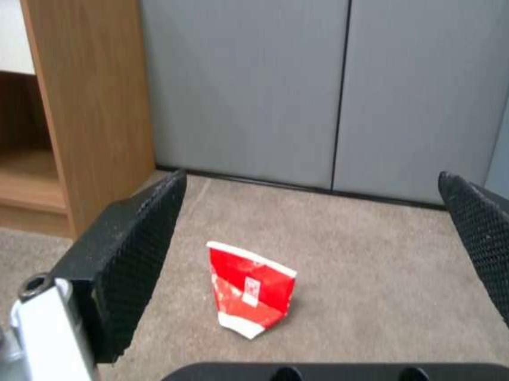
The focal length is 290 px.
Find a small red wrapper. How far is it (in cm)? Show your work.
Location: (253, 286)
Edge pixels: (212, 284), (288, 306)
Size in the image = √((288 - 212)² + (306 - 284)²) = 79 px
Physical size ≈ 14.0 cm
Distance = focal length × physical size / size in the image = 290 × 14.0 / 79 = 51.4 cm
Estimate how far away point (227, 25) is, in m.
0.762
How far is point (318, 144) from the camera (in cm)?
84.5
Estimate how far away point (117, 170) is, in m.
0.743
